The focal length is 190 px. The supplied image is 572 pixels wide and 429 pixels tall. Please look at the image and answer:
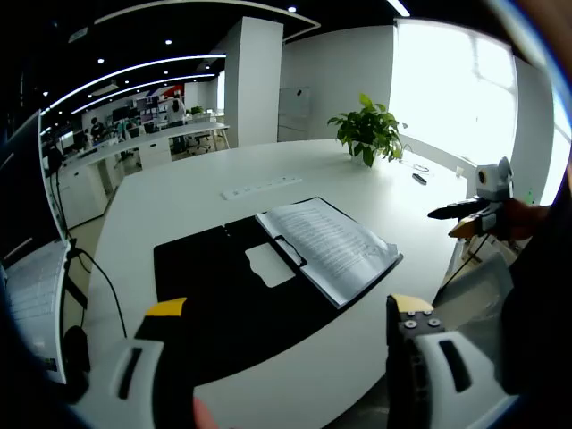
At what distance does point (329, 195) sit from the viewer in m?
0.61

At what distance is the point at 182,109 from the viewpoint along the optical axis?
11.248 feet

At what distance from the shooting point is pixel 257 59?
6.886 feet

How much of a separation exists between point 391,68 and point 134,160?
5.65 metres

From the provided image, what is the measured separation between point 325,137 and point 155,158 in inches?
102.48

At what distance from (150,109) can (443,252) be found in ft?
17.93

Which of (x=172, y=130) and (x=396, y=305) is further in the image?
(x=172, y=130)

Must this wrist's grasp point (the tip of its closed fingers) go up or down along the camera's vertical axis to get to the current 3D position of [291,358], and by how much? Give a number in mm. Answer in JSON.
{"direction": "down", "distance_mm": 139}

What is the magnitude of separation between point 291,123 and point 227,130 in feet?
4.25

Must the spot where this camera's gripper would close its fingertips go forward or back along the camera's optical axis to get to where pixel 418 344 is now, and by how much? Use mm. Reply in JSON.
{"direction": "back", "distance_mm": 69}

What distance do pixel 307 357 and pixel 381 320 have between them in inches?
5.39

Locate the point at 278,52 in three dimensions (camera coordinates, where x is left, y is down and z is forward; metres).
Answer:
(0.163, -2.589, 2.175)

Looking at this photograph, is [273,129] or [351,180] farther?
[273,129]

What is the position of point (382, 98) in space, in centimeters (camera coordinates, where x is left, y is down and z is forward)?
(-130.0, -159.8, 200.3)

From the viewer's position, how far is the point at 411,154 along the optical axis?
1.54m

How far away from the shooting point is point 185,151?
381.6cm

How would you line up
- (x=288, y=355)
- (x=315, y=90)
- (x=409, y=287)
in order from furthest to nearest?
(x=315, y=90)
(x=409, y=287)
(x=288, y=355)

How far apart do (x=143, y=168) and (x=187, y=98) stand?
5.46 metres

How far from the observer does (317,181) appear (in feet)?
2.28

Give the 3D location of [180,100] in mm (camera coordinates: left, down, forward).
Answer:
(2540, -2693, 3314)

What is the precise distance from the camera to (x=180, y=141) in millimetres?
3629

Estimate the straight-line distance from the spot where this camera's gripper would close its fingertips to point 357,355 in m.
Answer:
0.20

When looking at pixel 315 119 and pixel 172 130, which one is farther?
pixel 315 119

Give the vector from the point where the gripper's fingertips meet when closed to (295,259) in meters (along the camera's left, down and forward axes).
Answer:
(-0.009, 0.028, 0.240)

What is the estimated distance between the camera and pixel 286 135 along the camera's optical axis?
364.8cm

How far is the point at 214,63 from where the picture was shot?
468.6 centimetres

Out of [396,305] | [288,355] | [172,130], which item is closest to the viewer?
[396,305]
